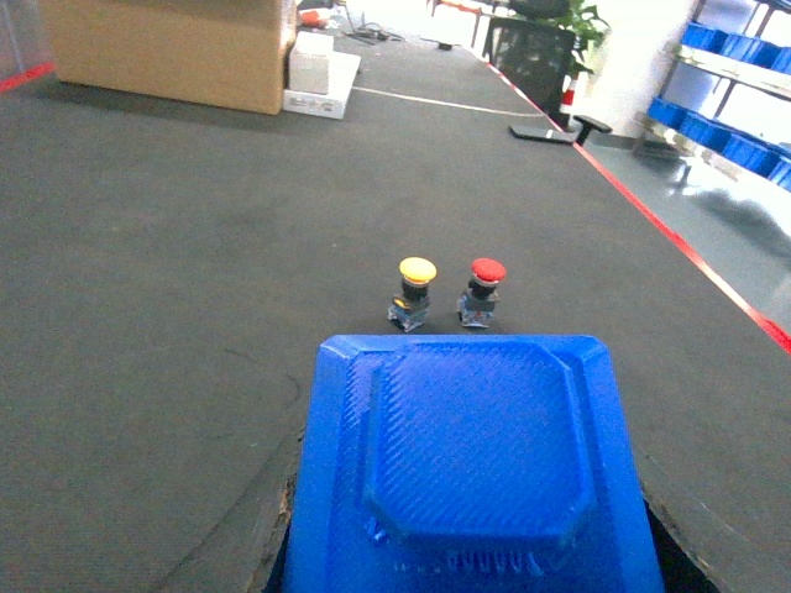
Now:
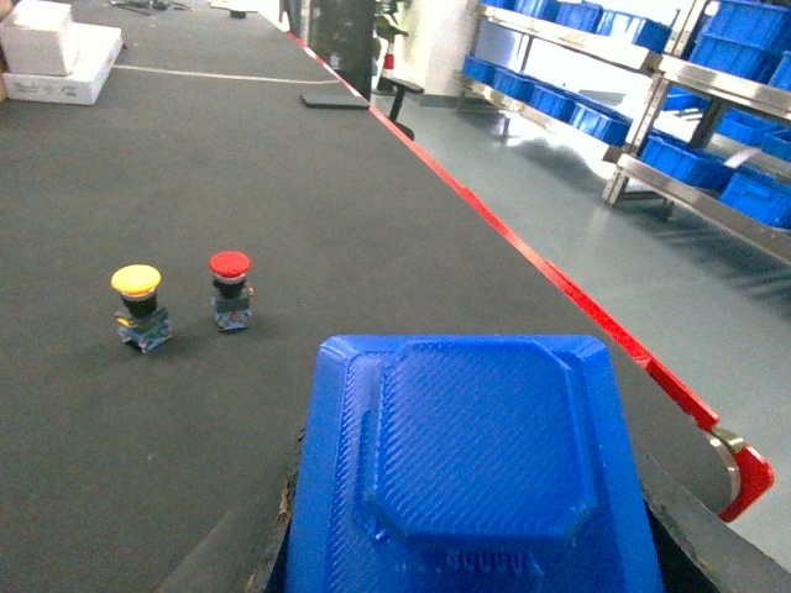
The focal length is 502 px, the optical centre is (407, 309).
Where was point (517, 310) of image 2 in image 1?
[738, 361]
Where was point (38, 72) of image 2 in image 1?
[308, 90]
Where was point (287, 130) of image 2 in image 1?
[500, 156]
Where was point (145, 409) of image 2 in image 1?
hidden
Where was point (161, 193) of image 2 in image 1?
[401, 200]
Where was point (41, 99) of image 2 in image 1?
[305, 112]
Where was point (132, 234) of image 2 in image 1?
[383, 231]
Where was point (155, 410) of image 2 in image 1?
hidden
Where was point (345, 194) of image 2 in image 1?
[558, 222]
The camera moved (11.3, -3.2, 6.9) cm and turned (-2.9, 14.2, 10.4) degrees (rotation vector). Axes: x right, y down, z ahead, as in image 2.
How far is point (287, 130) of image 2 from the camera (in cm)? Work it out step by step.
In image 1: (500, 156)
Lens distortion: small
Corrected for the turn = (500, 156) rotated by (2.9, -14.2, -10.4) degrees = (344, 126)
Shift in x = 344 - 287 = 57 px
Pixels from centre = 344 - 407 = -63 px
Depth = (focal length · move right - pixels from centre · move ahead) / shift = (502 · 11.3 - (-63) · 6.9) / 57 = (5672.6 - (-434.7)) / 57 = 6107.3 / 57 = 107.1 cm
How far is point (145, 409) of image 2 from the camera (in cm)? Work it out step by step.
In image 1: hidden, so can't triangulate
Estimated depth ≈ 42.3 cm
